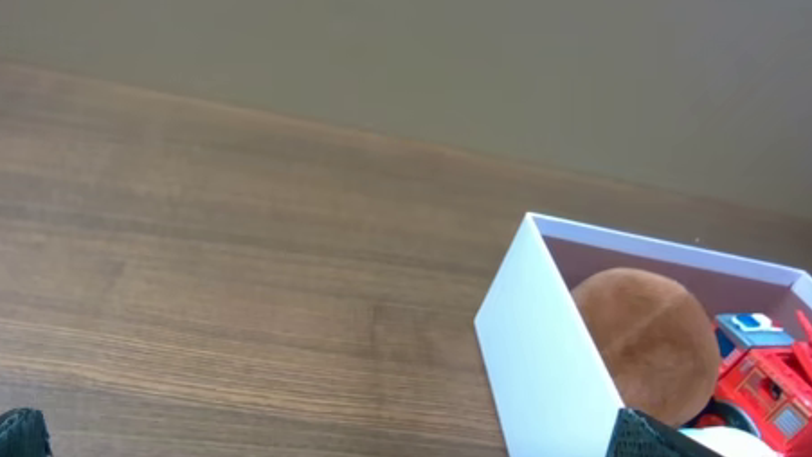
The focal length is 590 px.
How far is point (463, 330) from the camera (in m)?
0.393
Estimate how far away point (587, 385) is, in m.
0.253
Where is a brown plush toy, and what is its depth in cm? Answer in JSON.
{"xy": [647, 319], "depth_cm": 31.5}
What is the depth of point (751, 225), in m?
0.653
